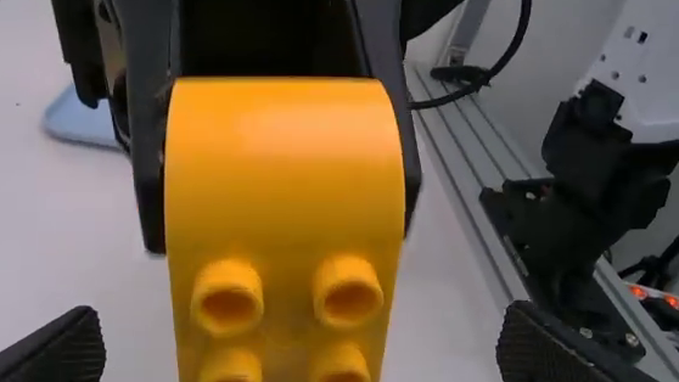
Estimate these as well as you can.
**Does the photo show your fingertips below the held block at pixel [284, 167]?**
Yes.

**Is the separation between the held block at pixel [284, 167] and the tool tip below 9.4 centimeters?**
Yes.

